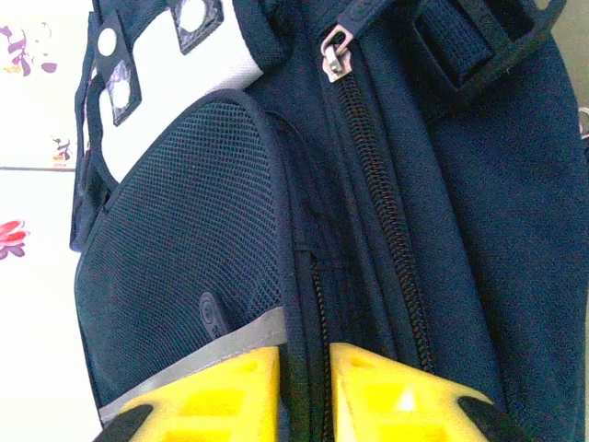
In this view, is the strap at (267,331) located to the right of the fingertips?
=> no
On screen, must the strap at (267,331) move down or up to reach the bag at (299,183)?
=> up
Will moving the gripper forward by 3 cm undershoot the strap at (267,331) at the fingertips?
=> no
